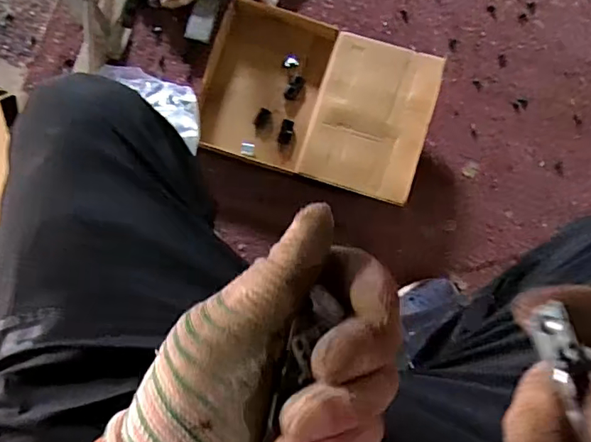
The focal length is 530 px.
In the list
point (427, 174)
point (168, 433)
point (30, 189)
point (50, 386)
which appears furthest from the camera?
point (427, 174)

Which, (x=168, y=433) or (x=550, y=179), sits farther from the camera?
(x=550, y=179)

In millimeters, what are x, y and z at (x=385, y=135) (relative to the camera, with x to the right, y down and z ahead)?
(147, -140, 867)

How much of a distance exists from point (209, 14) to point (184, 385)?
2.689 ft

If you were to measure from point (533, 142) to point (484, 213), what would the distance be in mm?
158

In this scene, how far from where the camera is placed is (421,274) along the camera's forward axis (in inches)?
35.64

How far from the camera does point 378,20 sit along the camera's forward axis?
0.945 m

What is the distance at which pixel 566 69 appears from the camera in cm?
95.0

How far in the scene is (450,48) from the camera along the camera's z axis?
94.0 cm

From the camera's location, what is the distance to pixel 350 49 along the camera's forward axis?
87.5 cm

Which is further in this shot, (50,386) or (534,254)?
(534,254)

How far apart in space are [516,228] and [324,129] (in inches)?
14.25

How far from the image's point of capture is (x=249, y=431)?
8.19 inches

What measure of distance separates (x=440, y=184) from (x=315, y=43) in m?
0.322

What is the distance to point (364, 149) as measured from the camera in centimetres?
86.6

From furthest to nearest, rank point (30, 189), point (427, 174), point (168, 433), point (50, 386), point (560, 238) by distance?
point (427, 174) > point (560, 238) > point (30, 189) > point (50, 386) > point (168, 433)

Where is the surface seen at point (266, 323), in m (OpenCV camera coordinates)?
(-0.011, 0.040, 0.205)

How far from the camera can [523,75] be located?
94.3cm

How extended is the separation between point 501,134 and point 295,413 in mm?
836

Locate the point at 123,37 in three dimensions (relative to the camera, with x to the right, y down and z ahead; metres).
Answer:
(-0.291, -0.312, 0.900)

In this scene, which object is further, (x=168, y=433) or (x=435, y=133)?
(x=435, y=133)

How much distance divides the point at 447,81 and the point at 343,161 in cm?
24.4

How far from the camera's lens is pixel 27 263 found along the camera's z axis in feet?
1.138
